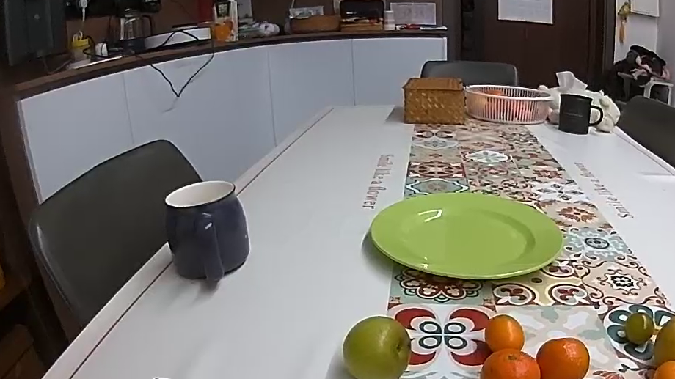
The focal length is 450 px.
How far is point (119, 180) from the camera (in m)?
0.560
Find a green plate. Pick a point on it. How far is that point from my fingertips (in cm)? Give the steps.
Where the fingertips would meet: pixel (372, 373), depth: about 13.1 cm
Green plate: pixel (457, 235), depth: about 52.6 cm
Ahead = object depth - fingertip depth = 52.6 - 13.1 = 39.5 cm
Right of the fingertips: about 10.0 cm
Down from the fingertips: about -5.9 cm
Distance = sqrt(ahead^2 + right^2 + down^2) = sqrt(39.5^2 + 10.0^2 + (-5.9)^2) = 41.2 cm
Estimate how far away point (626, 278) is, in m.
0.436
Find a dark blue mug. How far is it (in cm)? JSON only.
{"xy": [204, 215], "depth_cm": 43.0}
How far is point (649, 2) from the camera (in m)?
1.899
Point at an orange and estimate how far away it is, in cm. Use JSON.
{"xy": [510, 374], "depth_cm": 28.6}
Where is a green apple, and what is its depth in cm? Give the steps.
Location: (376, 351)
Opposite edges: (343, 350), (410, 350)
Size in the image = 410 - 343 = 67 px
Physical size: about 4.8 cm
Distance from the camera = focal length * physical size / size in the image = 450 * 4.8 / 67 = 32.2 cm
